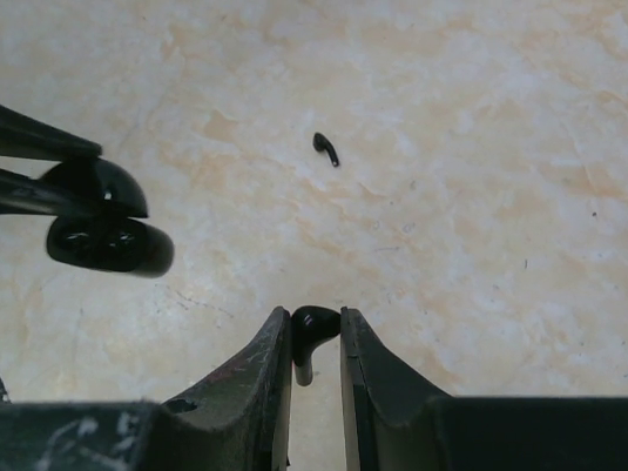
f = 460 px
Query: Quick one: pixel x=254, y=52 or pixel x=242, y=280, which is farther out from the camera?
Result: pixel x=254, y=52
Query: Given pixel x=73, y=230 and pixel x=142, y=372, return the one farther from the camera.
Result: pixel x=142, y=372
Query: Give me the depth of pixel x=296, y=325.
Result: 14.1 cm
